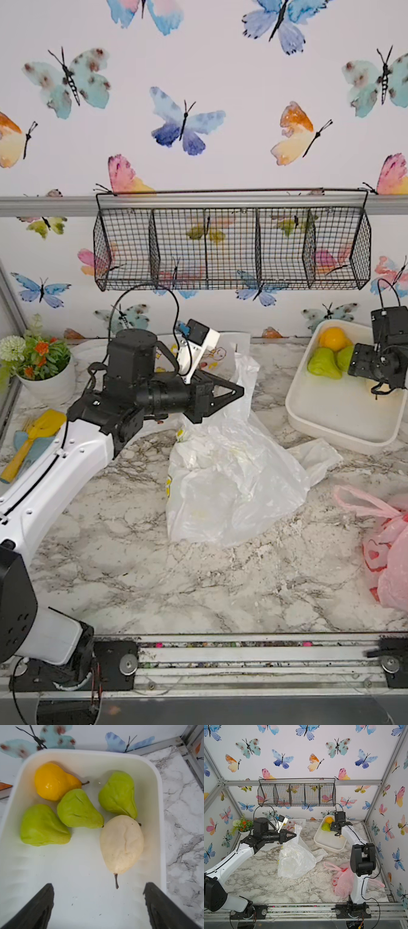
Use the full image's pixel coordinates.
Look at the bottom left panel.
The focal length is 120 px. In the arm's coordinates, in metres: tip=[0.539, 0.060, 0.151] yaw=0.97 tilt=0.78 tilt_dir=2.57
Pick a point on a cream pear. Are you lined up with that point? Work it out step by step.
Cream pear: pixel (122, 843)
Spot straight below the gripper: (98, 876)
Gap right in the picture ~ 0.035 m
Gap up in the picture ~ 0.048 m
Picture right, in the arm's axes = (cos(yaw), sin(yaw)) = (cos(0.97), sin(0.97)) = (0.565, 0.825)
Picture up, in the arm's axes = (-sin(yaw), cos(yaw)) = (-0.825, 0.565)
Move = gap right * picture right + gap up * picture up = 0.035 * (0.565, 0.825) + 0.048 * (-0.825, 0.565) = (-0.020, 0.056) m
New position = tip + move = (0.539, 0.060) + (-0.020, 0.056) = (0.519, 0.116) m
Distance to move = sqrt((-0.020)**2 + 0.056**2) = 0.059 m
Lined up (within 0.02 m)? 0.059 >= 0.02, so no
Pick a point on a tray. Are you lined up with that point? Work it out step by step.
Tray: pixel (9, 865)
Spot straight below the gripper: (98, 876)
Gap right in the picture ~ -0.152 m
Gap up in the picture ~ 0.016 m
Picture right, in the arm's axes = (cos(yaw), sin(yaw)) = (cos(0.97), sin(0.97)) = (0.565, 0.825)
Picture up, in the arm's axes = (-sin(yaw), cos(yaw)) = (-0.825, 0.565)
Move = gap right * picture right + gap up * picture up = -0.152 * (0.565, 0.825) + 0.016 * (-0.825, 0.565) = (-0.099, -0.116) m
New position = tip + move = (0.539, 0.060) + (-0.099, -0.116) = (0.440, -0.056) m
Distance to move = sqrt((-0.099)**2 + (-0.116)**2) = 0.153 m
Lined up (within 0.02 m)? 0.153 >= 0.02, so no
